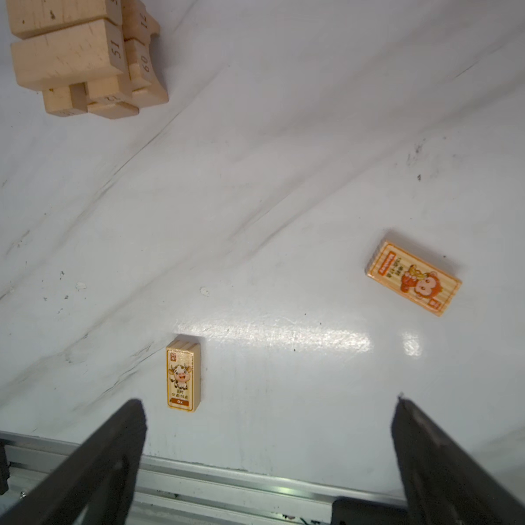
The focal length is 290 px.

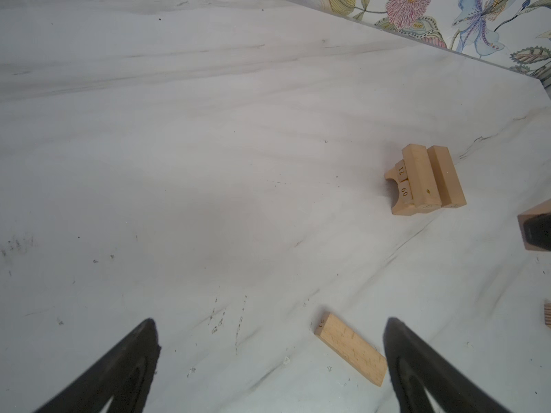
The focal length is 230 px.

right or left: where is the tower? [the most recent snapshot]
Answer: right
